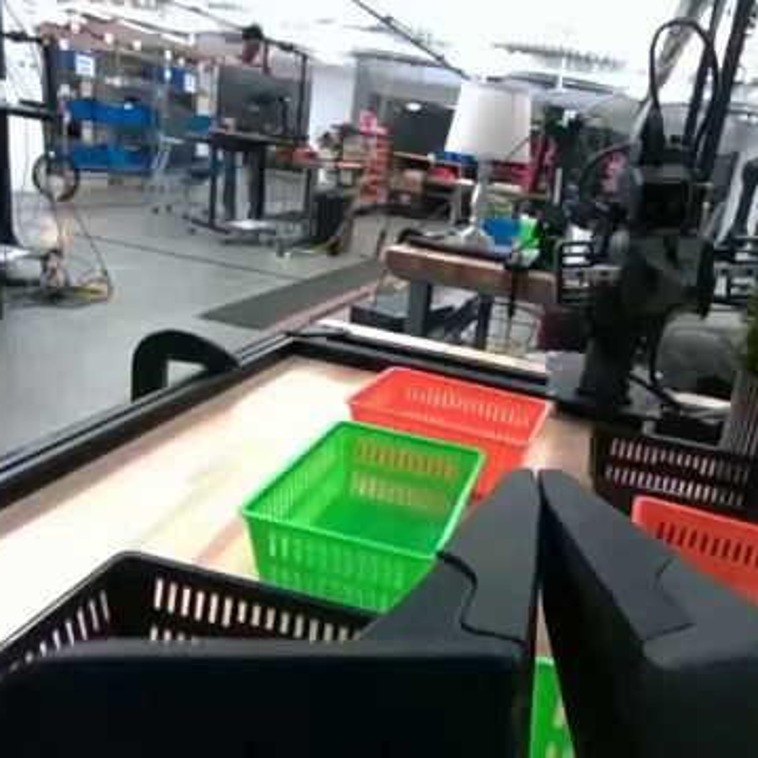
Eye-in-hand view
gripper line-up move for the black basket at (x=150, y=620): 163mm left, then 152mm down.
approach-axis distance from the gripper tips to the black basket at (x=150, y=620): 158mm.
